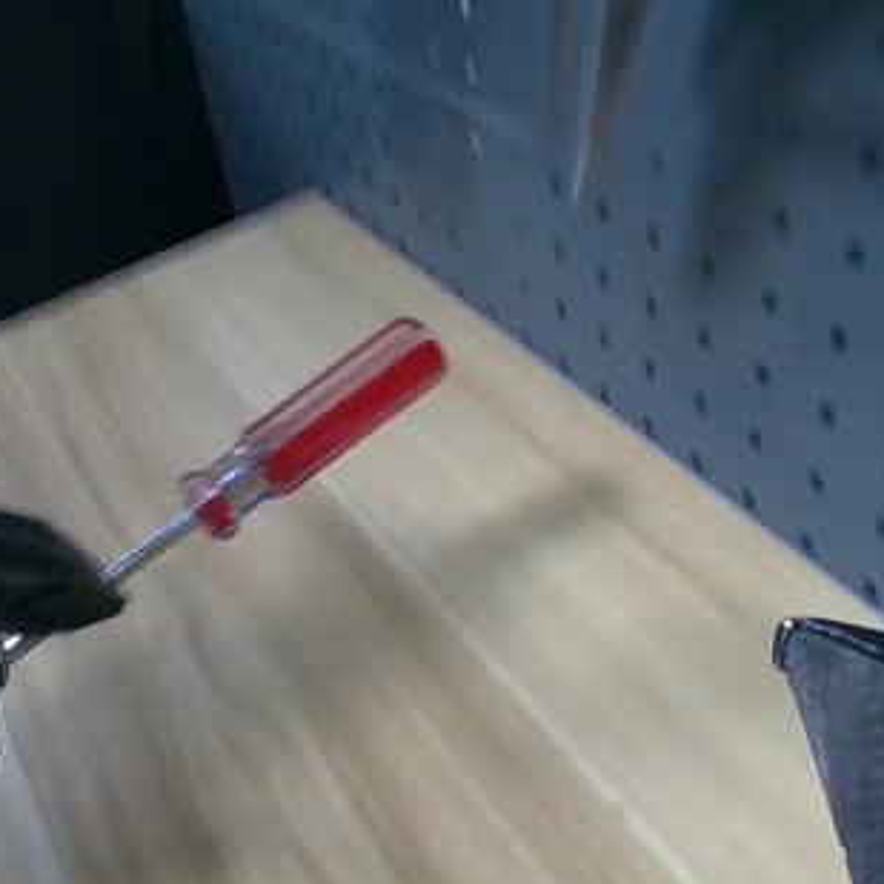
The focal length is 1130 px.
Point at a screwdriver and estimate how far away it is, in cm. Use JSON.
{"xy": [307, 430], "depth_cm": 32.7}
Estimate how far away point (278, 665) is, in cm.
36.0
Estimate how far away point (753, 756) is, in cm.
30.1
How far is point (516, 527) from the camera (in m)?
0.382
